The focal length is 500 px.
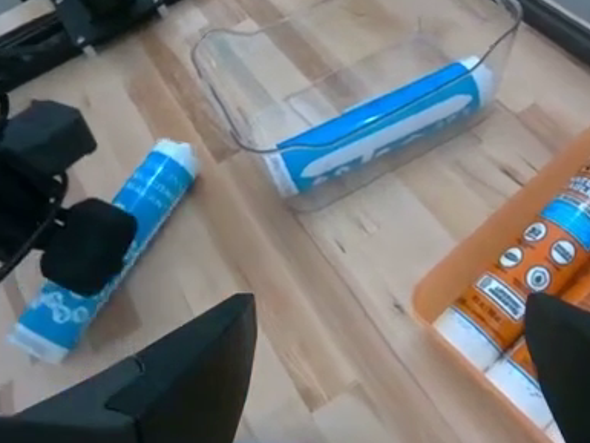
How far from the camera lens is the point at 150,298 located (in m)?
0.45

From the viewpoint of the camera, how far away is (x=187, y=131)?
552mm

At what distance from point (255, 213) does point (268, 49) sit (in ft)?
0.74

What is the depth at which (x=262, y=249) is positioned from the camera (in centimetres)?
45.1

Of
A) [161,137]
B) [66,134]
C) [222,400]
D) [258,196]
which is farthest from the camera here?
[161,137]

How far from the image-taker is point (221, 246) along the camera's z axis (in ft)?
1.52

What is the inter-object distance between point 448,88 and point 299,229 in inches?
7.19

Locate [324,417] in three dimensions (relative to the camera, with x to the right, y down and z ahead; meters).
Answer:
(0.022, 0.144, 0.364)

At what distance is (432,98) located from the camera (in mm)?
430

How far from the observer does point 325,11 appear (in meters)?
0.60

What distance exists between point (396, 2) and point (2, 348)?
0.54 metres

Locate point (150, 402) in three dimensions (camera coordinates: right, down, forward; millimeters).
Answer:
(-18, 22, 63)

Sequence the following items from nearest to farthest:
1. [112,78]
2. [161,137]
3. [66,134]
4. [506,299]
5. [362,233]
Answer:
[506,299] < [66,134] < [362,233] < [161,137] < [112,78]

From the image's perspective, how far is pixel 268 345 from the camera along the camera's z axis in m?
0.40

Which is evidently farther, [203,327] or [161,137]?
[161,137]

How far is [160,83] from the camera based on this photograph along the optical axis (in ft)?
1.98

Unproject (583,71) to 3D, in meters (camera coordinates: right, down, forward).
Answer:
(0.285, -0.149, 0.465)

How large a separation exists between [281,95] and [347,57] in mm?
86

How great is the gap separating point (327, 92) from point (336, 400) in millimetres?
316

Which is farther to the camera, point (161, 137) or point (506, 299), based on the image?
point (161, 137)

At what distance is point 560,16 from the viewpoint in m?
0.49

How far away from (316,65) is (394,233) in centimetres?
23.5

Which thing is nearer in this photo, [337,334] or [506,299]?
[506,299]
